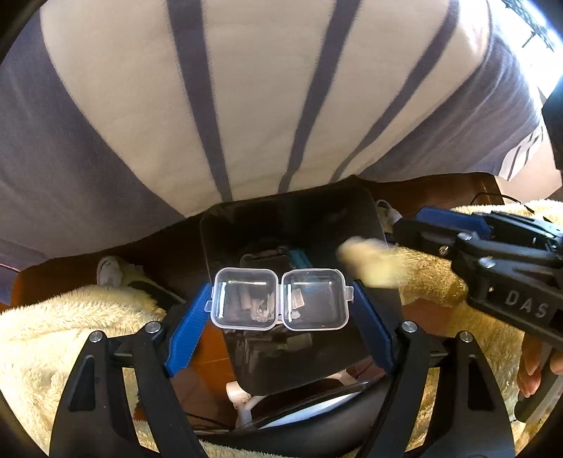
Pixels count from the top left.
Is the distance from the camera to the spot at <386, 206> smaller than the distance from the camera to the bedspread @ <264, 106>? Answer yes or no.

No

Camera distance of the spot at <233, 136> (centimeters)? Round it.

10 centimeters

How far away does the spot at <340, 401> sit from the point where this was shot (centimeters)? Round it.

20 centimeters

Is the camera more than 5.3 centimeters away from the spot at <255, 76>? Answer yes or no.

Yes

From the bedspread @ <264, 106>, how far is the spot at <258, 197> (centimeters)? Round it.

13 centimeters

